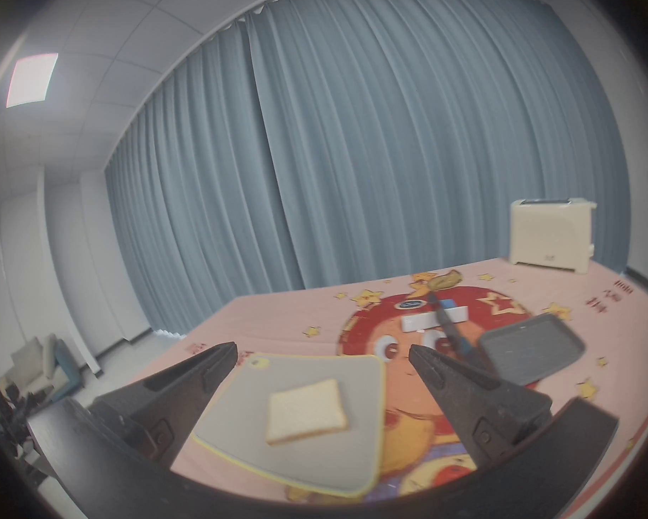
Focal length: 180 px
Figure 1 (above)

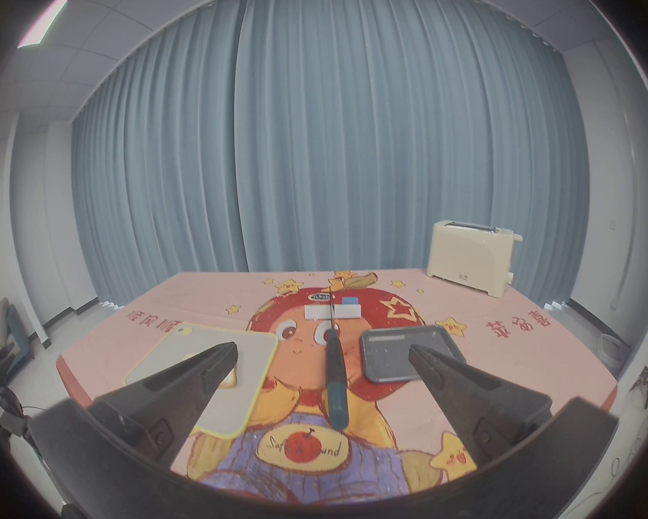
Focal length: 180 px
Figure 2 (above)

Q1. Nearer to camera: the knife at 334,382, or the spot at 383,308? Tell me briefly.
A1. the knife at 334,382

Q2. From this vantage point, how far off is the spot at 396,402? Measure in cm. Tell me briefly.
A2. Roughly 18.8 cm.

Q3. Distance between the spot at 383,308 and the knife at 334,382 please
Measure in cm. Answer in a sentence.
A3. I'd say 24.7 cm.

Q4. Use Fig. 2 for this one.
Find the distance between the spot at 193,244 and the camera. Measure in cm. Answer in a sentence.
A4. It's about 116.0 cm away.

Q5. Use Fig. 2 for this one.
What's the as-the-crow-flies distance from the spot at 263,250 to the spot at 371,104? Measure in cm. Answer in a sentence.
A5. I get 106.6 cm.

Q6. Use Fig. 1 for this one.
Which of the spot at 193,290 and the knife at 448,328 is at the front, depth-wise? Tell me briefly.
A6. Should be the knife at 448,328.

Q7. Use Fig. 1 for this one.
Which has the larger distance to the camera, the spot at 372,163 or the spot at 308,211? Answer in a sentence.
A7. The spot at 308,211 is further.

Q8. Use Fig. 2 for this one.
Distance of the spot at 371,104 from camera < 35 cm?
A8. no

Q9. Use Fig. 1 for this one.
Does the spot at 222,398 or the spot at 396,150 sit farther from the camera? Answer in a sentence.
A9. The spot at 396,150 is further.

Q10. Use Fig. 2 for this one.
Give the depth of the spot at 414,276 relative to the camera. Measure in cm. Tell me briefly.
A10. About 52.0 cm from the camera.

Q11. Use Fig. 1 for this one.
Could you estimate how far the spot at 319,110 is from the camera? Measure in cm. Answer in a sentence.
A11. Its depth is about 85.0 cm.

